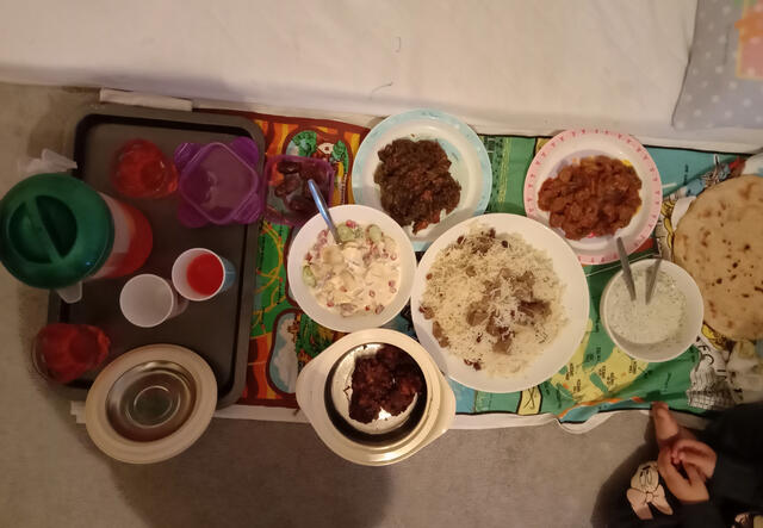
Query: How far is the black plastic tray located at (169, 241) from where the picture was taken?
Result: 30.9 inches.
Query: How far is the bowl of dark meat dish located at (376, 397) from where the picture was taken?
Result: 29.1 inches.
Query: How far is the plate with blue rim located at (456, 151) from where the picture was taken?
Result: 32.4 inches.
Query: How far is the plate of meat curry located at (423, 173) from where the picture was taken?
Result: 30.6 inches.
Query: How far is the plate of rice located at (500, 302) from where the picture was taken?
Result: 30.9 inches.
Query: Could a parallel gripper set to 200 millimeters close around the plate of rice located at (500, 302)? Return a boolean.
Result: False
